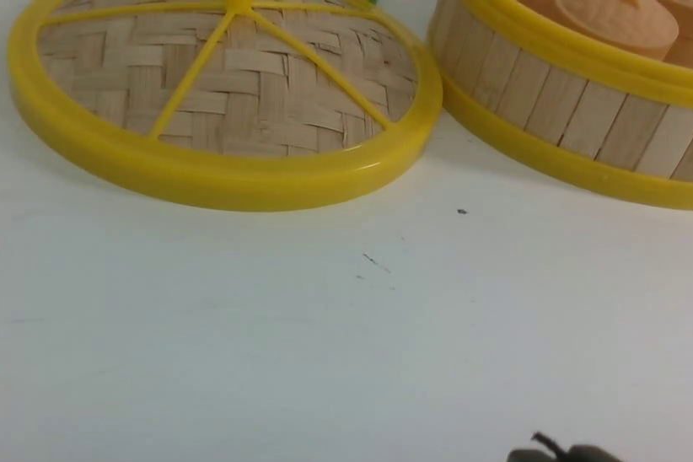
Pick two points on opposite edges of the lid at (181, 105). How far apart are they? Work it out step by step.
True size ≈ 20.3 cm
Edge pixels: (15, 105), (441, 105)
Size in the image = 441 - 15 = 426 px
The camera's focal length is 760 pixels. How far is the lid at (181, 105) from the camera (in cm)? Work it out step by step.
Depth = focal length * true size / size in the image = 760 * 20.3 / 426 = 36.2 cm
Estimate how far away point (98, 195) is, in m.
0.321
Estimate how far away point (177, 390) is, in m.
0.252
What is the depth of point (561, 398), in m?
0.270
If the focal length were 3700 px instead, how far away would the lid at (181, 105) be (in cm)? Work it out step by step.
Depth = focal length * true size / size in the image = 3700 * 20.3 / 426 = 176.3 cm
